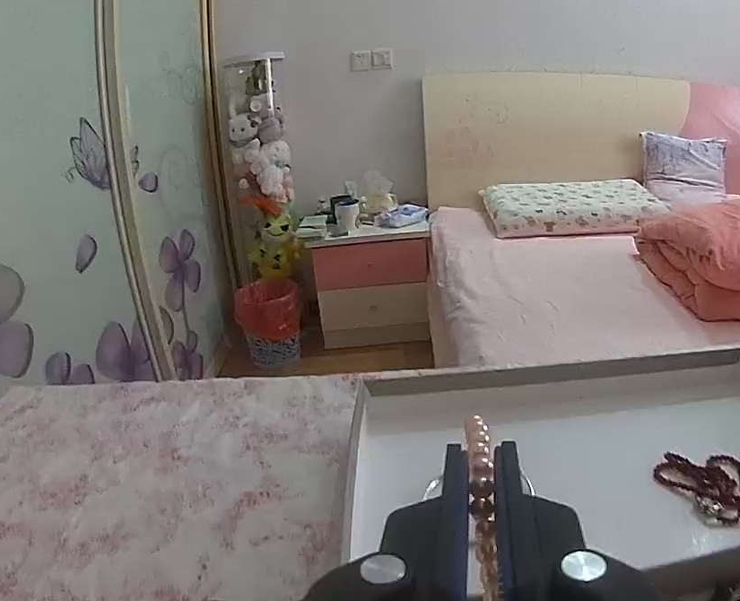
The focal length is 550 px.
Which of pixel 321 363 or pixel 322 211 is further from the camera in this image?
pixel 322 211

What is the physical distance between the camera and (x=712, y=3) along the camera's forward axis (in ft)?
6.226

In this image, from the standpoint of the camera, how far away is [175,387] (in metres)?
0.507

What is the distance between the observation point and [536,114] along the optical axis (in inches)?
82.62

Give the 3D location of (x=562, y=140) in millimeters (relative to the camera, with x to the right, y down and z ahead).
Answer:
(777, -676, 2121)

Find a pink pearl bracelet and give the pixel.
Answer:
[481,446]

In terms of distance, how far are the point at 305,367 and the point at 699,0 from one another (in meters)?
2.351

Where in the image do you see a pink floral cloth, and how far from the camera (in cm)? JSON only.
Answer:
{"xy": [80, 504], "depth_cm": 35.1}

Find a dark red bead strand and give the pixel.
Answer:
[705, 483]

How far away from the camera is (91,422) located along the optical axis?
46.1 centimetres

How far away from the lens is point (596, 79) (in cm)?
203.7

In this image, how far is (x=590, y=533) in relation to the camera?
27.7cm

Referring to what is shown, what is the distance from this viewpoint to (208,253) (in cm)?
216.0

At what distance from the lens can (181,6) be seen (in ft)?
5.969

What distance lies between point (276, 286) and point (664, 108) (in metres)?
1.800

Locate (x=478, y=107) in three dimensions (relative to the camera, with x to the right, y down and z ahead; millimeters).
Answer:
(415, -787, 2109)

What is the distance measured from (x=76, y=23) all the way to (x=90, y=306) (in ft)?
2.435

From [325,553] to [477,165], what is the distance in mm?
2057

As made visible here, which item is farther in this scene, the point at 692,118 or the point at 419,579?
the point at 692,118

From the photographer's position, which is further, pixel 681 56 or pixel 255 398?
pixel 681 56
